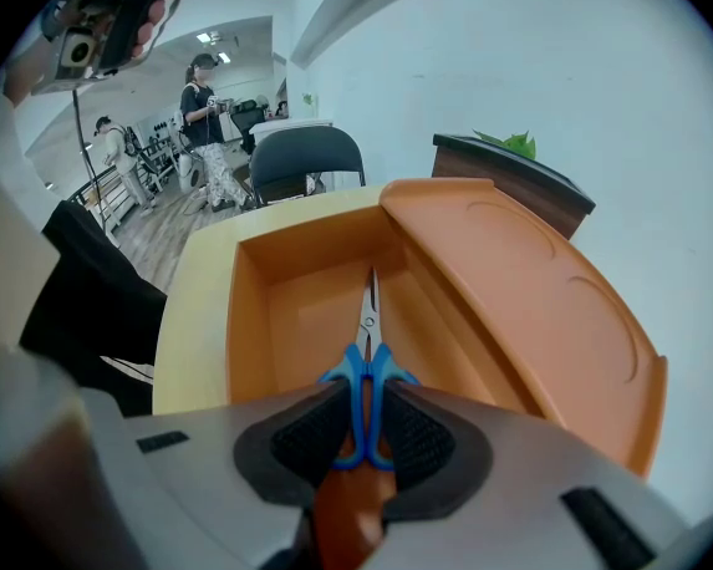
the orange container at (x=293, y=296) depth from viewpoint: 0.167 meters
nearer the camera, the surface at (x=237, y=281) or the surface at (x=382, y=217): the surface at (x=237, y=281)
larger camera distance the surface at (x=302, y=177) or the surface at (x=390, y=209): the surface at (x=302, y=177)
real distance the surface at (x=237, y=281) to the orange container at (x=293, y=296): 0.059 meters
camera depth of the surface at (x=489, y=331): 0.082 meters
